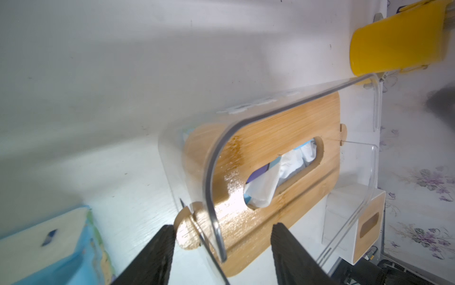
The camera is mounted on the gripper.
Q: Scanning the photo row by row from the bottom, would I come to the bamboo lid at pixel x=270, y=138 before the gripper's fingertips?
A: no
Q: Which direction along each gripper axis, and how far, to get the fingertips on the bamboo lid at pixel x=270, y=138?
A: right: 3.5 centimetres / up: 3.6 centimetres / forward: 4.5 centimetres
